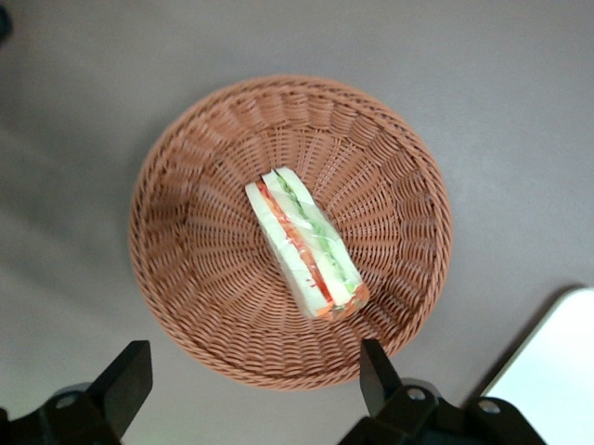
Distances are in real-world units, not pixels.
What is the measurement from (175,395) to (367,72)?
41.4 centimetres

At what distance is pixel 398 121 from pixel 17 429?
297mm

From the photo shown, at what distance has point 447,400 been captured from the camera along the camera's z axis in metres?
0.421

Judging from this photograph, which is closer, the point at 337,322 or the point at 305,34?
the point at 305,34

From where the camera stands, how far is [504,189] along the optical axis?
0.366 m

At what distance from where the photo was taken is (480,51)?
13.26 inches

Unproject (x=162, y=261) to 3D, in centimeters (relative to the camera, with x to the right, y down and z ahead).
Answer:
(-13.2, 3.3, 34.7)

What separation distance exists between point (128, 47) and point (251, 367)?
1.091 ft

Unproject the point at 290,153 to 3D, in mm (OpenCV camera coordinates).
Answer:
(-8, -71, 348)

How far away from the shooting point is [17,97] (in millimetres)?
351

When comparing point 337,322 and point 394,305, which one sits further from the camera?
point 337,322

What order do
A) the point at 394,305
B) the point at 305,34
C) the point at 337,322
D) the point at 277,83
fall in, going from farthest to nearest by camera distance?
the point at 337,322 → the point at 394,305 → the point at 305,34 → the point at 277,83

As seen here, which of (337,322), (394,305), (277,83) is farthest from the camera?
(337,322)

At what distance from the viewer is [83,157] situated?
36.3cm

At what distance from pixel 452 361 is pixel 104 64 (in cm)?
48.1

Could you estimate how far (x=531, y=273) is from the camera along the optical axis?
38.5cm

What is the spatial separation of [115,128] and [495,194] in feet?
1.277

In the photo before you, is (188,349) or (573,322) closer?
(188,349)

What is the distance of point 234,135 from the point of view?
339mm

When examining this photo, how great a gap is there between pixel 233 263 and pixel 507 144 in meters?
0.300

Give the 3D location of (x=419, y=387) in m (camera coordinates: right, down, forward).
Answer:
(0.037, 0.049, 0.109)

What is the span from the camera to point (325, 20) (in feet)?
1.092

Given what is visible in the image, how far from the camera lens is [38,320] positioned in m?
0.404
